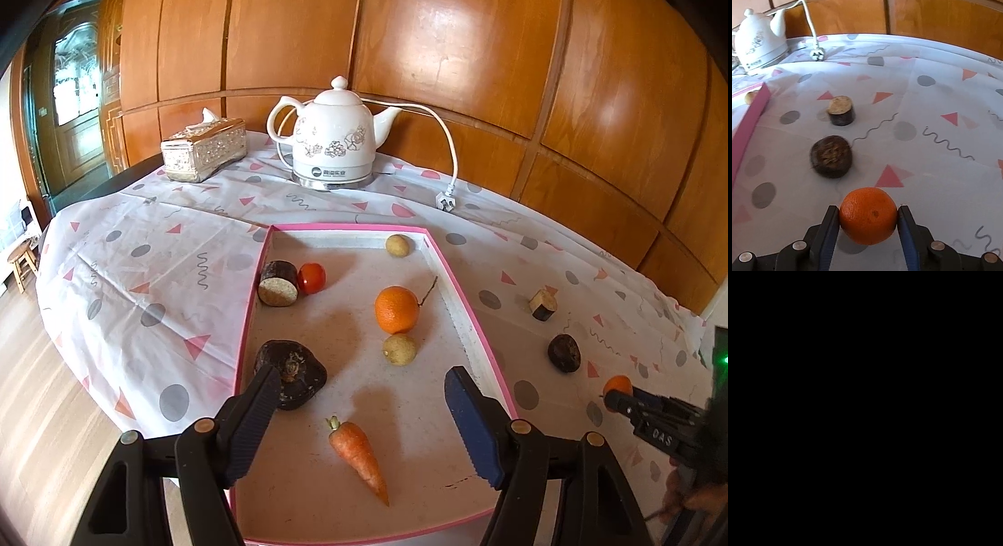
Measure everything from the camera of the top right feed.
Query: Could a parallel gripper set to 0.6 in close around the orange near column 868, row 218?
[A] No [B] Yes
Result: [A] No
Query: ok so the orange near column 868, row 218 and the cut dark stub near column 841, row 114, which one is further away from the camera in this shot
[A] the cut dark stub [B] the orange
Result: [A] the cut dark stub
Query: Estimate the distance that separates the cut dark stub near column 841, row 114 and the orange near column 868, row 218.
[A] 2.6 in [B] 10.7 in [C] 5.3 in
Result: [C] 5.3 in
